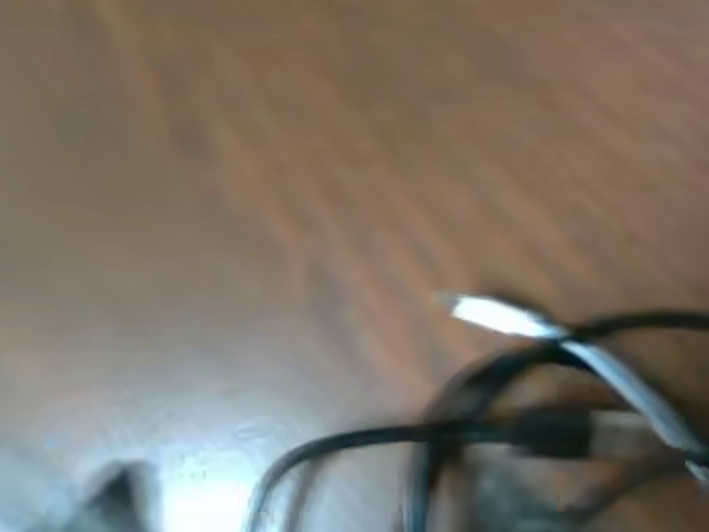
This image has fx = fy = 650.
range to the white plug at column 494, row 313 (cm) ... 19.5
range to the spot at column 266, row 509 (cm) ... 19.6
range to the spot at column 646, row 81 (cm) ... 20.3
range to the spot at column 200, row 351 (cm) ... 21.6
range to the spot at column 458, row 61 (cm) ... 22.1
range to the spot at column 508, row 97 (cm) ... 21.3
